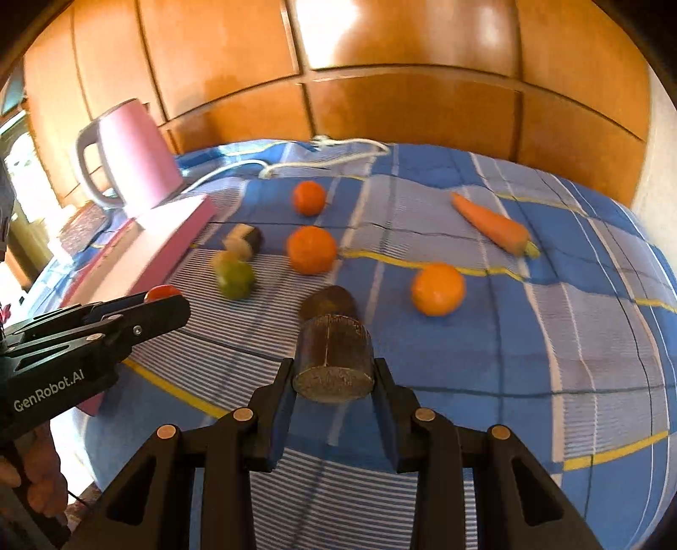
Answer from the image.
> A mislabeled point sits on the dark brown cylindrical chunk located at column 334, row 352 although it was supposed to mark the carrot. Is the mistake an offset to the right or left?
left
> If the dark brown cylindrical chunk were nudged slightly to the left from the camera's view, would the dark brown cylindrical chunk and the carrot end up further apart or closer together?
further apart
